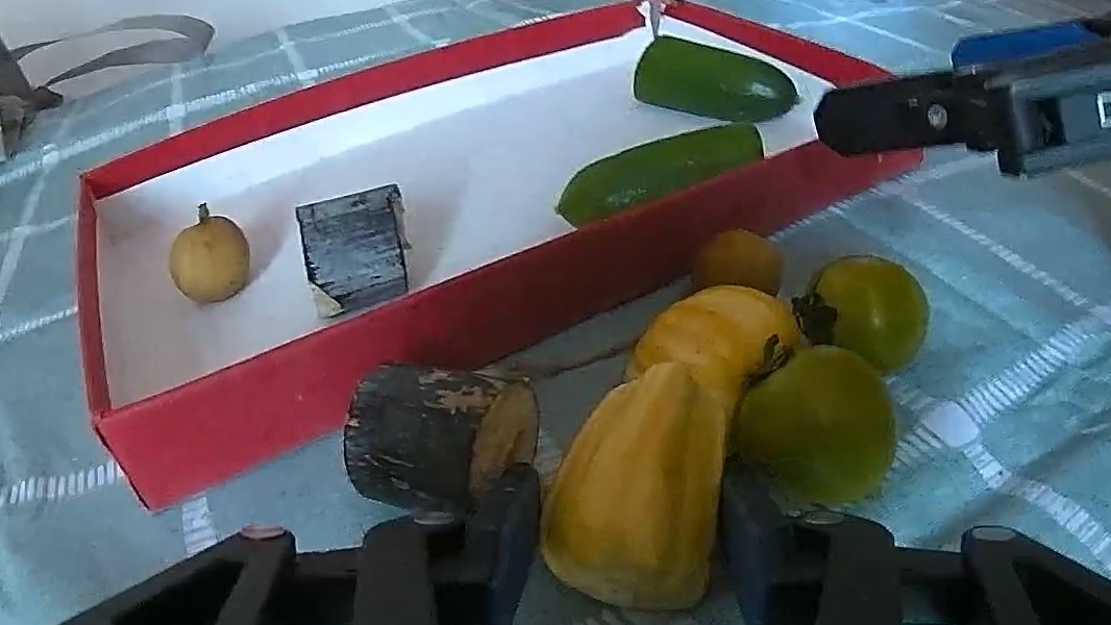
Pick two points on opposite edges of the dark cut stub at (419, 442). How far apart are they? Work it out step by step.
Actual size ≈ 4.4 cm
Edge pixels: (342, 437), (536, 451)
Size in the image = √((536 - 342)² + (451 - 437)²) = 195 px
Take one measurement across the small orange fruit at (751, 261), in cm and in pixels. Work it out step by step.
Actual size ≈ 2.7 cm
Edge pixels: (694, 258), (784, 264)
Size in the image = √((784 - 694)² + (264 - 258)²) = 90 px
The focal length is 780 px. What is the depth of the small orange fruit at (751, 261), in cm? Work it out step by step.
Distance from the camera = focal length · actual size / size in the image = 780 · 2.7 / 90 = 23.4 cm
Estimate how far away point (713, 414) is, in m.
0.146
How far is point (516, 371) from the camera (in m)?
0.217
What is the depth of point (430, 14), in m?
0.584
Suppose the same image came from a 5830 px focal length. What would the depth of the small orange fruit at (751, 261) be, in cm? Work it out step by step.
Distance from the camera = focal length · actual size / size in the image = 5830 · 2.7 / 90 = 174.9 cm
